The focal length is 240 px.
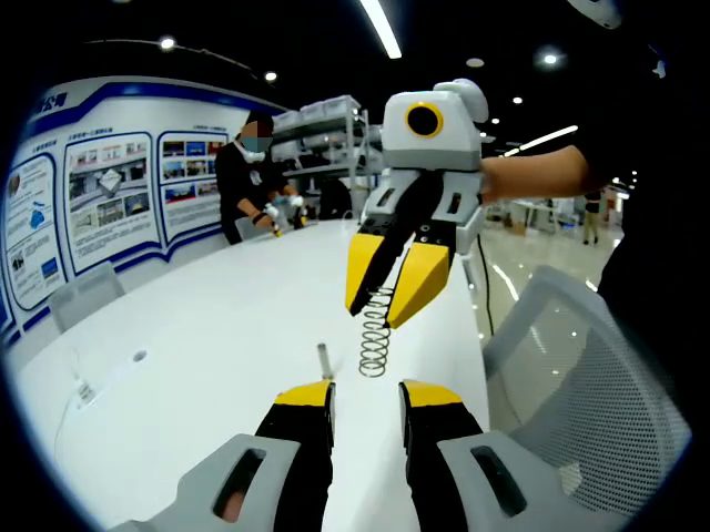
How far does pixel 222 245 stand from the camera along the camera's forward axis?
2258mm

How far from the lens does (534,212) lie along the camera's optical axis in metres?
3.94

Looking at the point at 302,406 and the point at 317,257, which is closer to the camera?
the point at 302,406

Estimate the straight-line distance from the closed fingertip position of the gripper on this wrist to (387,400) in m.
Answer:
0.18

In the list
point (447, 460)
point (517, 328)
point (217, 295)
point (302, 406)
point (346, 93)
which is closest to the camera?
point (447, 460)

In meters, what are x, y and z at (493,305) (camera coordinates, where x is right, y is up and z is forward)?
(1.129, -0.288, 1.783)

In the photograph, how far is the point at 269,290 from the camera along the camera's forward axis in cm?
59.1

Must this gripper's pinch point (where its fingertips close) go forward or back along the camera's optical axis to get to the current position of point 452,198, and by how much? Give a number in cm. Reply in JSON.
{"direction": "forward", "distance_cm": 3.0}

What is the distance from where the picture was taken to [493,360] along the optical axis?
11.85 inches

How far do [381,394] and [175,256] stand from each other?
2.31 meters

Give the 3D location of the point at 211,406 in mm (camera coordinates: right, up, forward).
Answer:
(-205, -183, 232)

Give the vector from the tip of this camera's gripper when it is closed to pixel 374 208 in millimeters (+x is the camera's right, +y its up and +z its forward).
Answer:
(5, 102, 43)

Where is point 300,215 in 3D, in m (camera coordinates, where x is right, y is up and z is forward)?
(-0.407, 0.372, 1.485)

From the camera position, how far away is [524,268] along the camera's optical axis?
2.43 m

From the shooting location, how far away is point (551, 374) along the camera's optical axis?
18.6 centimetres

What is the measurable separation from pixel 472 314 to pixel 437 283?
36.4 cm

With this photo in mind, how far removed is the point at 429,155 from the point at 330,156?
2163 millimetres

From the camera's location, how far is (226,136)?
203.2 cm

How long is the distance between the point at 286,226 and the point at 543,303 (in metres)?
1.49

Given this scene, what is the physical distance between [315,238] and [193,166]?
5.846 ft

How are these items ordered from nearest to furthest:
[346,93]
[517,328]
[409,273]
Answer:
[409,273] < [517,328] < [346,93]

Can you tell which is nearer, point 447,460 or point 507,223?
point 447,460

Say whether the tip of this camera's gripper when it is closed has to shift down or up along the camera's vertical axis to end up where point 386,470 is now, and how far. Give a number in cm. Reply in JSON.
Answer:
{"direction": "down", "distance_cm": 13.6}

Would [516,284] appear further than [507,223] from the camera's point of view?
No

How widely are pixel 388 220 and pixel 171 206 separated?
235.9 centimetres

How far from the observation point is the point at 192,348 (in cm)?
34.7

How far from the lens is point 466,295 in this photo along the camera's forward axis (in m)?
0.50
